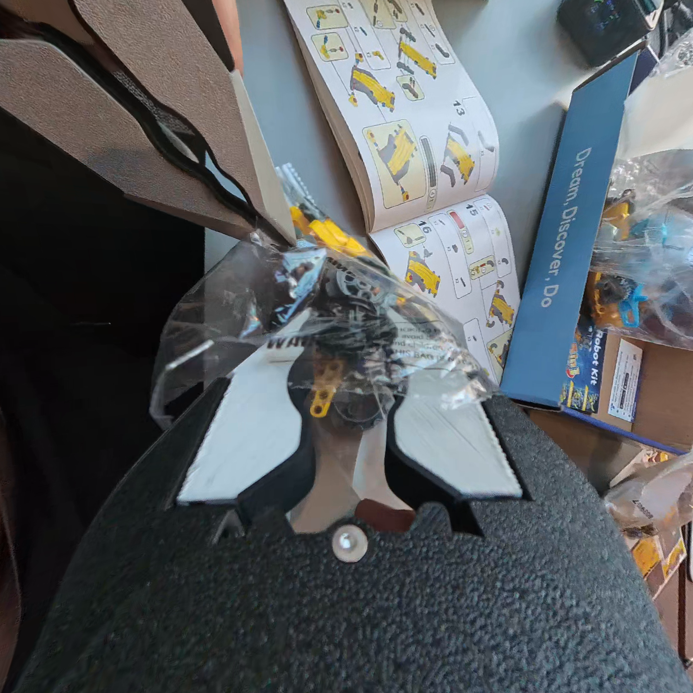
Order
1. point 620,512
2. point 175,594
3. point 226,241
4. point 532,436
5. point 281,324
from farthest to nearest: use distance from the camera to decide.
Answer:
1. point 620,512
2. point 226,241
3. point 281,324
4. point 532,436
5. point 175,594

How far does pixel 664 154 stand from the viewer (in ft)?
0.683

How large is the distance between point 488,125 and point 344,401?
0.798 ft

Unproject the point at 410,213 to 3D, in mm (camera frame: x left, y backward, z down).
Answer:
(-48, -230, -100)

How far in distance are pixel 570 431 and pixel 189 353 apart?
0.366 meters

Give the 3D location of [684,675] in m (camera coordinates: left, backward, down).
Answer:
(-0.046, -0.042, 0.045)

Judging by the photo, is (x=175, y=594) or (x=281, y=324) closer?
(x=175, y=594)

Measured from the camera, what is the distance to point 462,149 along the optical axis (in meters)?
0.228

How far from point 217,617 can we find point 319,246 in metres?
0.127

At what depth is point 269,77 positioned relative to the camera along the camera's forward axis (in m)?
0.199

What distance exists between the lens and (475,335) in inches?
10.49

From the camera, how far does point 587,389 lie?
0.318 metres

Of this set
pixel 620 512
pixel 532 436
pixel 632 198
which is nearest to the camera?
pixel 532 436

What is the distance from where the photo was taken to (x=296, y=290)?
124 mm

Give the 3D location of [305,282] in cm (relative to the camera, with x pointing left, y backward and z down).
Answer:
(1.6, -12.5, -2.6)

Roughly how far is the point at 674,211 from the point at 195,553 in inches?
15.77

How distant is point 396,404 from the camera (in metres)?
0.088

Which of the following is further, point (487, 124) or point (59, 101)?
point (487, 124)

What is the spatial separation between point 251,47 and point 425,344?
22.5 centimetres

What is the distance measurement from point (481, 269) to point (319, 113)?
169 millimetres

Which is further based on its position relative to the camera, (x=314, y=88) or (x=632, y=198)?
(x=632, y=198)

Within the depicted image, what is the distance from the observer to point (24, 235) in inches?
9.17

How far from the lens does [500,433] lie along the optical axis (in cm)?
7.6
